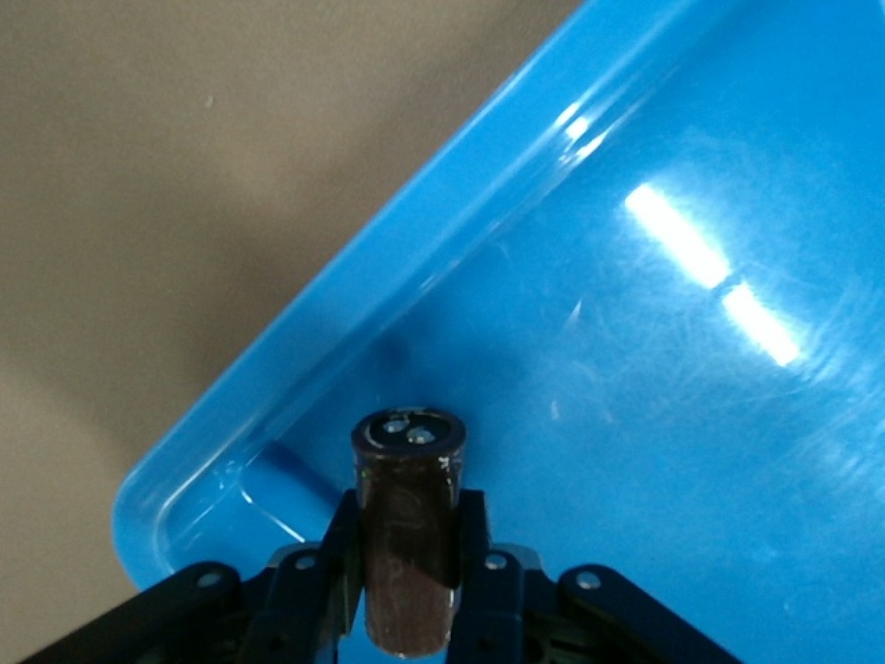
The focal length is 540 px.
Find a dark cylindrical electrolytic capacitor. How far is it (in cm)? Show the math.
Pixel: (407, 538)
Endpoints: (364, 533), (457, 533)
Apparent size = 457 - 364 = 93 px
True size ≈ 2.3 cm
Depth = focal length · true size / apparent size = 540 · 2.3 / 93 = 13.4 cm
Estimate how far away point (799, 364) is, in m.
0.145
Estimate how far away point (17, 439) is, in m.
0.164
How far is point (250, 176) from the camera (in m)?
0.133
